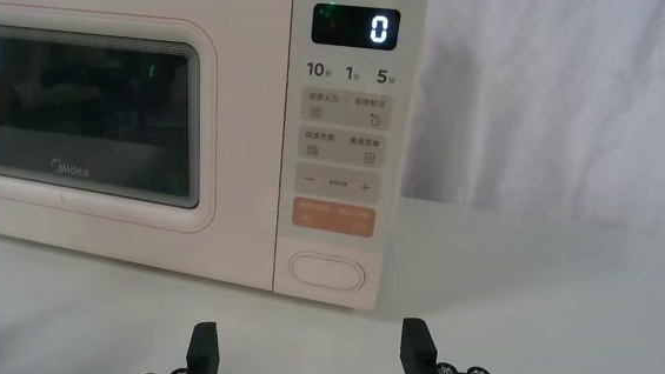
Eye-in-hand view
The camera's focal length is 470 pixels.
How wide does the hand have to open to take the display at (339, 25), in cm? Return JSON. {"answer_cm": 2.3}
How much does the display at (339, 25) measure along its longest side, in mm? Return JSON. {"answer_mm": 52}
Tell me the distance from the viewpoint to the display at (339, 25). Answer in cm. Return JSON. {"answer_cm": 28.5}
